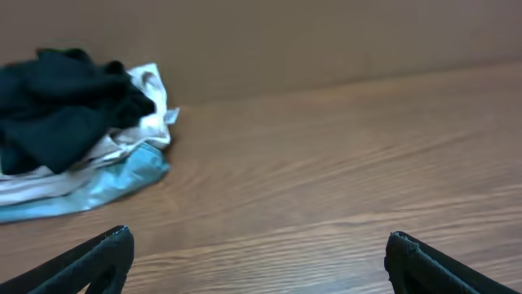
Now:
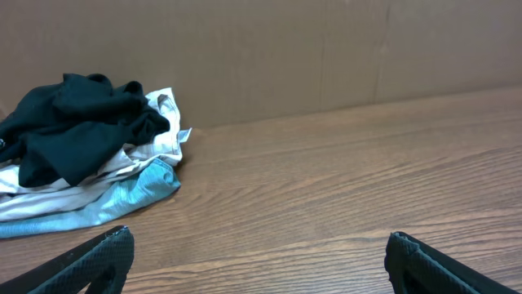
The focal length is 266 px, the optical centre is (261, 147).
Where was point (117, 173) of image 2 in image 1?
[104, 159]
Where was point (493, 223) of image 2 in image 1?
[468, 207]
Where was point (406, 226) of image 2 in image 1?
[389, 211]
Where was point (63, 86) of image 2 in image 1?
[38, 66]
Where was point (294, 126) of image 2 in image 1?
[283, 104]
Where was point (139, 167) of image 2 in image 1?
[126, 151]
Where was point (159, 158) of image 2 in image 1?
[146, 142]
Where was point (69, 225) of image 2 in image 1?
[58, 211]
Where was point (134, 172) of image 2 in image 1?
[122, 157]
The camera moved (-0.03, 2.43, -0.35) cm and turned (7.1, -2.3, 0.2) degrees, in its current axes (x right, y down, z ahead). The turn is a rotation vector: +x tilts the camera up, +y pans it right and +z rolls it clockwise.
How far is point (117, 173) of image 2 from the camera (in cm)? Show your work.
Match in image 1: (104, 159)
Lens distortion: small
Without the rotation = (104, 159) rotated by (-7.1, 2.3, -0.2) degrees = (116, 192)
Shift in y = 192 − 173 = 19 px
Pixels from centre = 192 − 147 = 45 px
Depth = (focal length × move down − pixels from centre × move ahead) ÷ shift = (266 × 2.43 − 45 × (-0.35)) ÷ 19 = (646.38 − (-15.75)) ÷ 19 = 662.13 ÷ 19 = 34.8 cm
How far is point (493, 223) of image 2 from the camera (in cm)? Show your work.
Match in image 1: (468, 207)
Lens distortion: small
Without the rotation = (468, 207) rotated by (-7.1, 2.3, -0.2) degrees = (494, 245)
Shift in y = 245 − 223 = 22 px
Pixels from centre = 245 − 147 = 98 px
Depth = (focal length × move down − pixels from centre × move ahead) ÷ shift = (266 × 2.43 − 98 × (-0.35)) ÷ 22 = (646.38 − (-34.3)) ÷ 22 = 680.68 ÷ 22 = 30.9 cm
